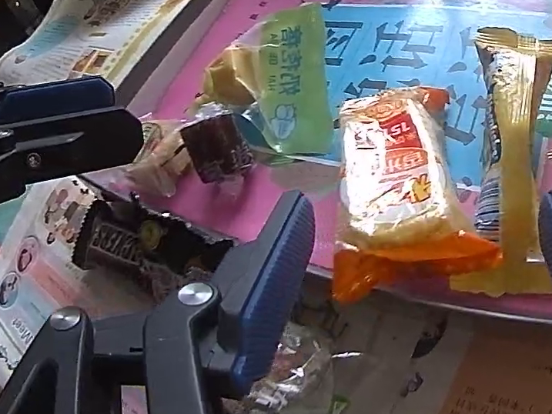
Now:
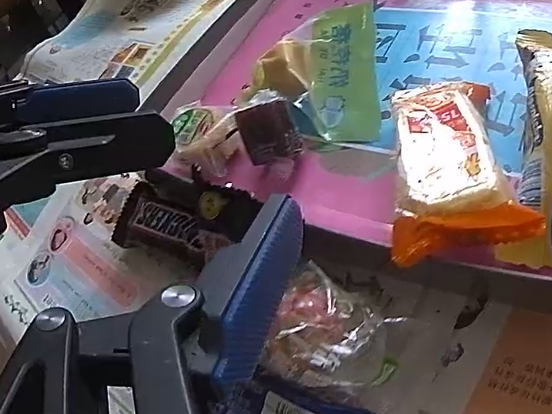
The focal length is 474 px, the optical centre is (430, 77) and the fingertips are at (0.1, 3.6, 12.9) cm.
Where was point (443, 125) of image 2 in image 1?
[392, 140]
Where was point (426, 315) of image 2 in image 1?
[380, 347]
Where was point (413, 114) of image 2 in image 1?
[360, 127]
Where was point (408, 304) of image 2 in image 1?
[362, 334]
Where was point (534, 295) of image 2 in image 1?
[494, 325]
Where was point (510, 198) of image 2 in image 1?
[462, 227]
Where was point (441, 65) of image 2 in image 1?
[398, 67]
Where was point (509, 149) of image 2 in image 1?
[469, 160]
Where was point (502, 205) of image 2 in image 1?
[452, 235]
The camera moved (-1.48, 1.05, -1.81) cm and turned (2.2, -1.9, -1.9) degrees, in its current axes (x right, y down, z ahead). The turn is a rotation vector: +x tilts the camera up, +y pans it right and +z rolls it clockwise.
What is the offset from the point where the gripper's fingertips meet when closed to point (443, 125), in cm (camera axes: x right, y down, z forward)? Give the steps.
Match in image 1: (392, 140)
Lens distortion: small
Corrected for the turn = (392, 140) rotated by (-2.2, 1.9, 1.9) degrees = (405, 157)
Parallax in x = 405 - 443 = -38 px
Pixels from centre = 405 - 430 = -25 px
Depth = (focal length × move right - pixels from centre × move ahead) / parallax = (474 × (-1.48) - (-25) × (-1.81)) / (-38) = (-701.52 - 45.25) / (-38) = -746.77 / (-38) = 19.7 cm
Right of the camera = (x - centre x) × depth / focal length = (443 - 430) × 19.7 / 474 = 0.5 cm
Down from the camera = (y - centre y) × depth / focal length = (125 - 77) × 19.7 / 474 = 2.0 cm
From the fingertips = (right, down, depth) - fingertips = (0.5, 2.0, 19.7) - (0.1, 3.6, 12.9) = (0.4, -1.6, 6.8) cm
Is that point where the fingertips would close? no
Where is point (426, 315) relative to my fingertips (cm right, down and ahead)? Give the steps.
Match in image 1: (380, 347)
Lens distortion: too large to triangulate
Estimated depth ≈ 17.4 cm
Right of the camera ≈ -0.1 cm
Down from the camera ≈ 9.6 cm
From the fingertips = (right, down, depth) - fingertips = (-0.1, 9.6, 17.4) - (0.1, 3.6, 12.9) = (-0.2, 6.0, 4.5) cm
Is that point where the fingertips would close? no
